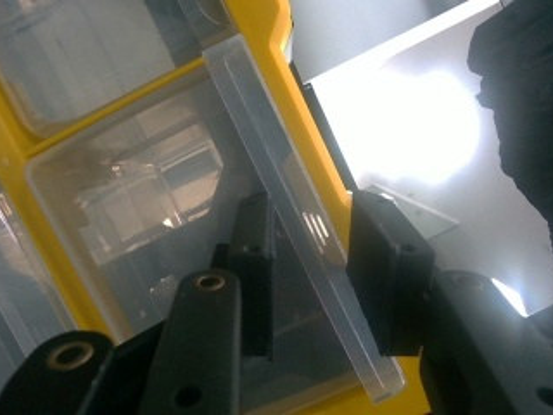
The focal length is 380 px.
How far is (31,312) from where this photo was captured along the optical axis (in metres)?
0.125

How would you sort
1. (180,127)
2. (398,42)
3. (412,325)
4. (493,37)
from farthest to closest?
(398,42)
(493,37)
(180,127)
(412,325)

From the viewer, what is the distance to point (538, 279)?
1868 mm

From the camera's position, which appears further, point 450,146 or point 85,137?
point 450,146

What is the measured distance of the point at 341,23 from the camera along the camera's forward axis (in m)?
1.562

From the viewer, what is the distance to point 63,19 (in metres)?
0.126

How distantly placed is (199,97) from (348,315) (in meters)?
0.076

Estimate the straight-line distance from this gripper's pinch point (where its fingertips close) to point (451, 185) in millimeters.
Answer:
1884

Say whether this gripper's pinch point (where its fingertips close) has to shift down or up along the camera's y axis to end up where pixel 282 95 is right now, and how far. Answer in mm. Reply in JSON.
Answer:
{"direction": "up", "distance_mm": 42}

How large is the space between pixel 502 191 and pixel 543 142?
1.574ft

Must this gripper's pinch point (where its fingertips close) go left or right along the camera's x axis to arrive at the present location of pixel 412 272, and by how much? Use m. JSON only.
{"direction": "right", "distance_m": 0.018}

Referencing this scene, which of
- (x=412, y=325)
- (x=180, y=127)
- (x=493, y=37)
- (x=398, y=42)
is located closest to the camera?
(x=412, y=325)

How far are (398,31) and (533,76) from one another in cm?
55.4

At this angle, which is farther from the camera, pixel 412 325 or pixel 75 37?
pixel 75 37

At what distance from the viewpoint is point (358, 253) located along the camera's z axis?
0.304 ft

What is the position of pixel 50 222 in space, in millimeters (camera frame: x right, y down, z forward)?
(-77, 5, 127)

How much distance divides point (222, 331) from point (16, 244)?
107 millimetres

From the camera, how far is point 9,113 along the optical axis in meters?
0.129

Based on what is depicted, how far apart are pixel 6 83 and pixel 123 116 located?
1.80 inches

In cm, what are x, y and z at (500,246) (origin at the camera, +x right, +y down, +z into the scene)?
(111.4, 19.4, 185.8)

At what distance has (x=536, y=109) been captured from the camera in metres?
1.317

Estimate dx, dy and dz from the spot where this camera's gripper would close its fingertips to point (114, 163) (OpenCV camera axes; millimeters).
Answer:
(-64, -23, 15)

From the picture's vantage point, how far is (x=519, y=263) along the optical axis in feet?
6.131

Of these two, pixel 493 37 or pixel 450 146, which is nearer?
pixel 493 37

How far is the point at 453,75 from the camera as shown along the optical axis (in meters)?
1.663

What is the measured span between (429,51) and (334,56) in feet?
1.424

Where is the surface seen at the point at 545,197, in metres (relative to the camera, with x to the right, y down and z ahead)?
(1.023, -0.036, 1.417)
